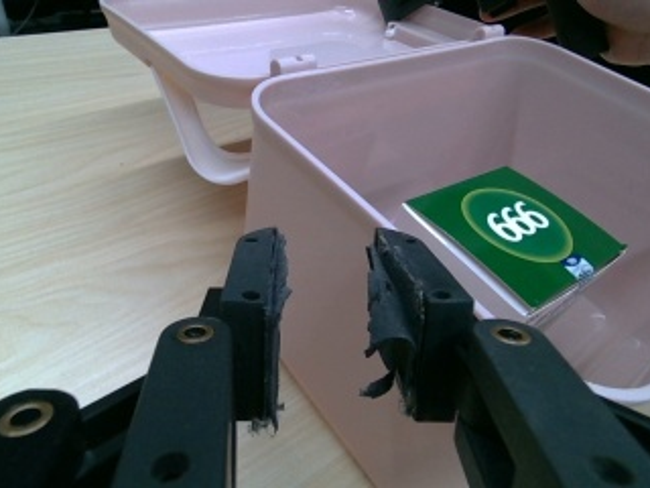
> Give the depth of the surface at (x=76, y=277) relative to the camera. Measure in cm. A rough figure will do. Leave out the unit.
24
> Is it more than 13 centimeters from the camera to the surface at (x=47, y=344)? Answer yes or no.
Yes.
> Is the surface at (x=163, y=104) or the surface at (x=346, y=120) the nearer one?
surface at (x=346, y=120)
> I want to know how far the surface at (x=415, y=114) is from the camera. Measure in cm. A rough figure will do. Leave out the unit.
26
> Camera distance of the surface at (x=533, y=188) in cm? A rough figure will do. Leave out the unit.
25
